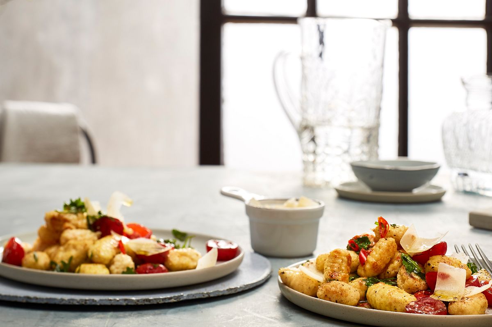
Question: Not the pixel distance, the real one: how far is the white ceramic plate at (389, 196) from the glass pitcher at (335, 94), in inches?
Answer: 7.5 in.

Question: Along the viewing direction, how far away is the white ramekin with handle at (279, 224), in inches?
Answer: 36.7 in.

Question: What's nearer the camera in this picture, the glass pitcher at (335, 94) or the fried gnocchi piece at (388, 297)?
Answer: The fried gnocchi piece.

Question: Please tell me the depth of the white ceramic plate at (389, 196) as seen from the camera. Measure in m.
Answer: 1.279 m.

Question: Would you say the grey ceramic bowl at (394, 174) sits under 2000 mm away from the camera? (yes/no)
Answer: Yes.

